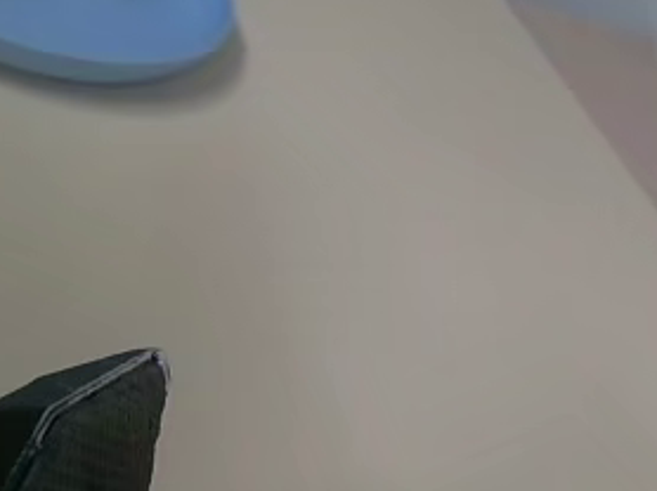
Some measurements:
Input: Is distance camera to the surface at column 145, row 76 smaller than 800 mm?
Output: Yep.
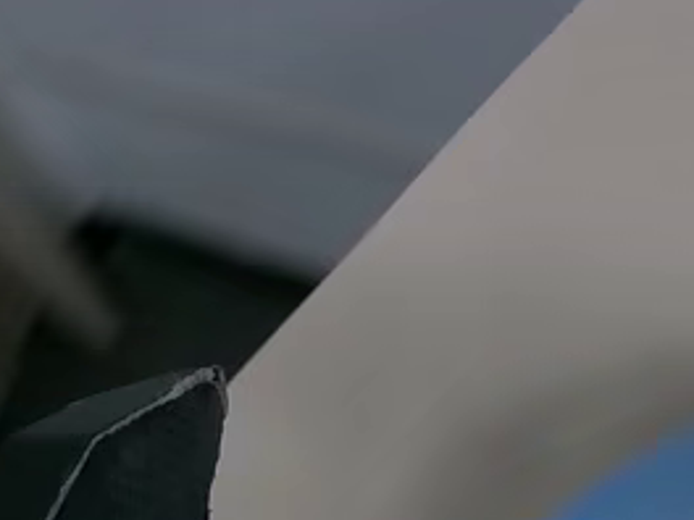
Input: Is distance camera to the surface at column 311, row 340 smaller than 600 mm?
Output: Yep.
